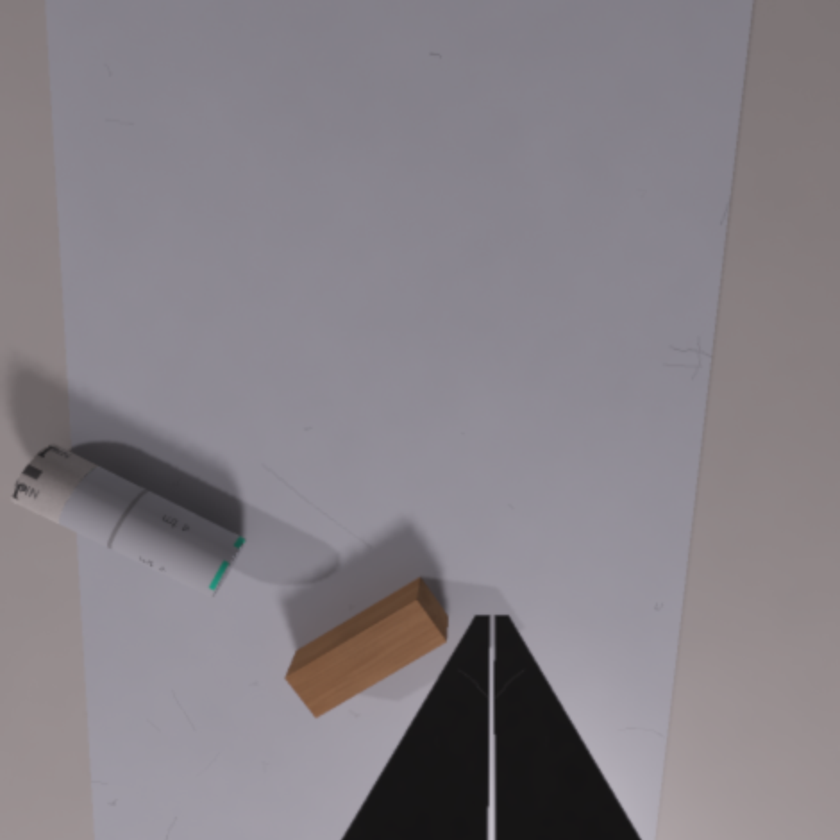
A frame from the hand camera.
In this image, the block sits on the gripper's left.
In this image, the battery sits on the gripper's left.
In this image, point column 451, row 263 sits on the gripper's left.
